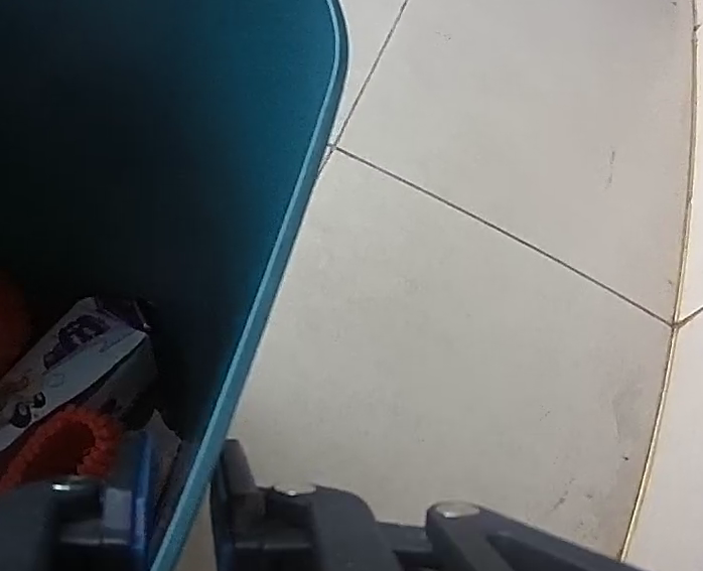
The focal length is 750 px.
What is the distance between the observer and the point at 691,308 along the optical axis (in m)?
0.447

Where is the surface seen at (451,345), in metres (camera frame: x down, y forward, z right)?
(0.034, 0.418, 0.058)

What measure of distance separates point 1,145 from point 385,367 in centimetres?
24.7

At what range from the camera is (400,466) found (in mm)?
378

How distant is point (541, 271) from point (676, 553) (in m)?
0.196

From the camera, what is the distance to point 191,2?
0.150 meters

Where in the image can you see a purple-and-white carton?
(81, 367)

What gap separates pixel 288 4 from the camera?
0.136 meters

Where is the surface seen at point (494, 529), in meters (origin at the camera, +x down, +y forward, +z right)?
(0.030, 0.087, 0.018)

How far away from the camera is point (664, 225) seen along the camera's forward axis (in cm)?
50.7

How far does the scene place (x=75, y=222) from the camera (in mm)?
233

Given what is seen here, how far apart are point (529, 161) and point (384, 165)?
110mm

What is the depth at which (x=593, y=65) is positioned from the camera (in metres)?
0.569

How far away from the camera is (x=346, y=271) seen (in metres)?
0.422

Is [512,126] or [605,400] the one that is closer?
[605,400]

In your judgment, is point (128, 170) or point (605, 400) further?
point (605, 400)

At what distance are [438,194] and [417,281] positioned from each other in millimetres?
66

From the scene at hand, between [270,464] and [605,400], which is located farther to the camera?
[605,400]
